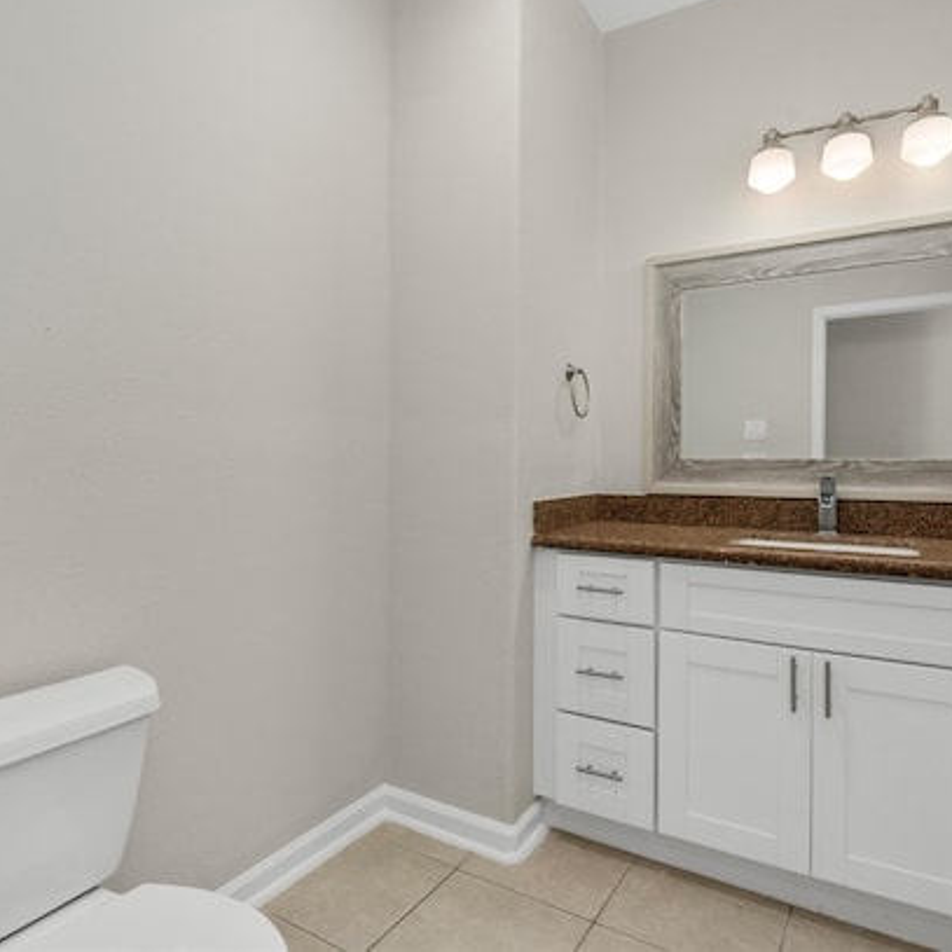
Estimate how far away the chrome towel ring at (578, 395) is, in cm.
226.0
